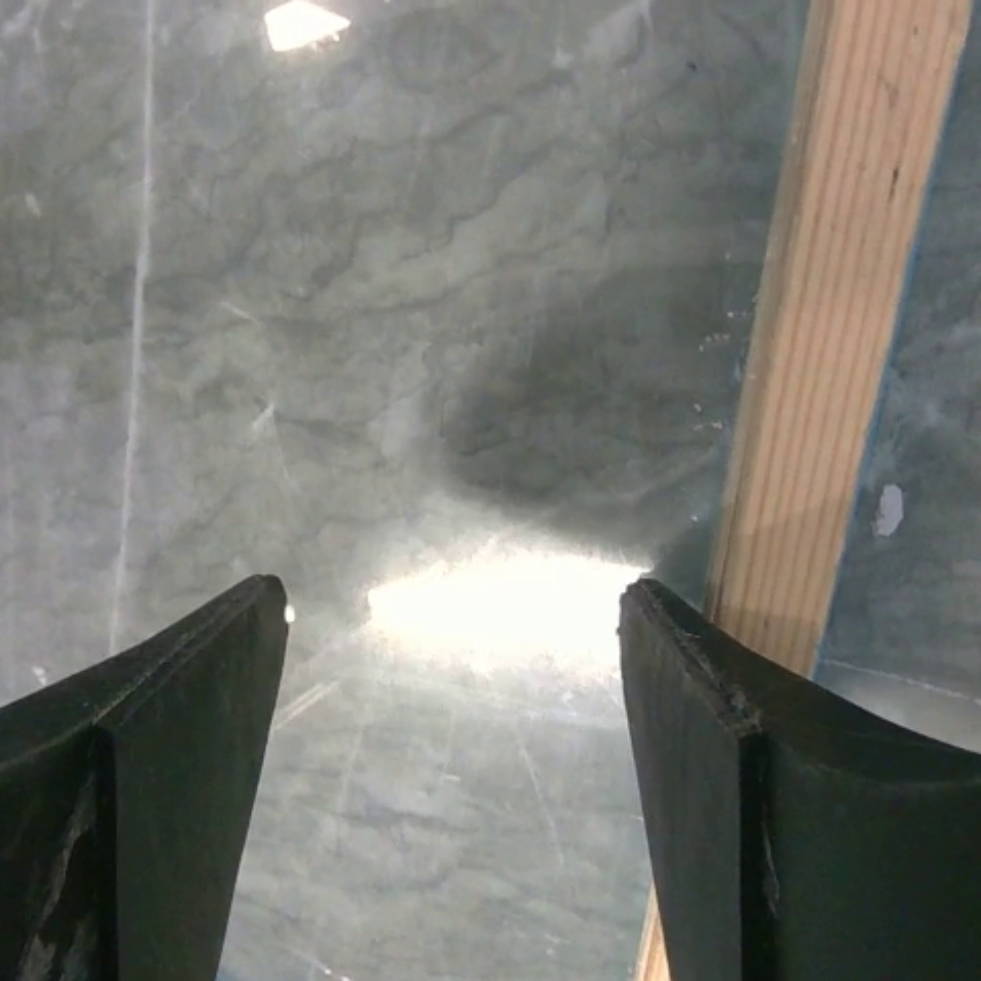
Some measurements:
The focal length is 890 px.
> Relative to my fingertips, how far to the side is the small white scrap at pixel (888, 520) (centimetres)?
Right: 6.8 centimetres
